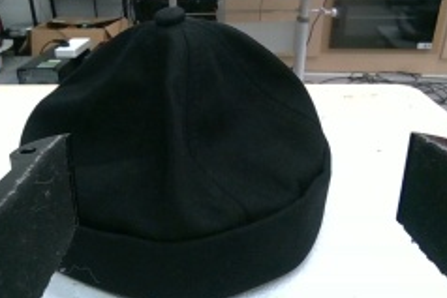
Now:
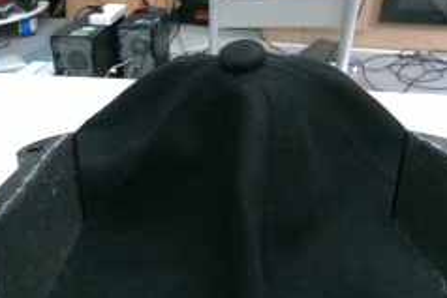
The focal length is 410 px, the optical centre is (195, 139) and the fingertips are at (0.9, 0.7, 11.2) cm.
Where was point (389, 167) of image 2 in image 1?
[281, 96]
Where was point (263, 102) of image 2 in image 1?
[183, 40]
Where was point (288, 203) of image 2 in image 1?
[203, 106]
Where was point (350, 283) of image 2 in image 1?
[250, 161]
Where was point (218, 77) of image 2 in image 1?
[154, 30]
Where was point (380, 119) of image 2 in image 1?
[273, 63]
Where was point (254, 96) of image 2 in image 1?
[176, 37]
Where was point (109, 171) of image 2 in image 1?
[83, 102]
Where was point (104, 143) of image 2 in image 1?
[76, 89]
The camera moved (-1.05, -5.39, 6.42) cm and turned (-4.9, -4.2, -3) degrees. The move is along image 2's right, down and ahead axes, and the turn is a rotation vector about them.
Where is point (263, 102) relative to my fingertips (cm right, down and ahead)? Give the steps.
Same point in image 1: (183, 40)
Lens distortion: small
Without the rotation = (183, 40) rotated by (4.9, 4.2, 3) degrees = (219, 2)
Disparity in y = 2 − 102 = -100 px
Pixels from centre = 2 − 139 = -137 px
Depth = (focal length × move down − pixels from centre × move ahead) / disparity = (410 × (-5.39) − (-137) × 6.42) / (-100) = (-2209.9 − (-879.54)) / (-100) = -1330.36 / (-100) = 13.3 cm
Right of the camera = (x − centre x) × depth / focal length = (263 − 195) × 13.3 / 410 = 2.2 cm
Down from the camera = (y − centre y) × depth / focal length = (102 − 139) × 13.3 / 410 = -1.2 cm
Offset = (right, down, depth) − fingertips = (2.2, -1.2, 13.3) − (0.9, 0.7, 11.2) = (1.3, -1.9, 2.1) cm
Between the fingers? no
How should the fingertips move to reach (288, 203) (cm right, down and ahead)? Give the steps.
Same point in image 1: (203, 106)
Lens distortion: small
Without the rotation = (203, 106) rotated by (4.9, 4.2, 3) degrees = (236, 71)
Disparity in y = 71 − 203 = -132 px
Pixels from centre = 71 − 139 = -68 px
Depth = (focal length × move down − pixels from centre × move ahead) / disparity = (410 × (-5.39) − (-68) × 6.42) / (-132) = (-2209.9 − (-436.56)) / (-132) = -1773.34 / (-132) = 13.4 cm
Right of the camera = (x − centre x) × depth / focal length = (288 − 195) × 13.4 / 410 = 3.0 cm
Down from the camera = (y − centre y) × depth / focal length = (203 − 139) × 13.4 / 410 = 2.1 cm
Offset = (right, down, depth) − fingertips = (3.0, 2.1, 13.4) − (0.9, 0.7, 11.2) = (2.1, 1.4, 2.2) cm
Between the fingers? no
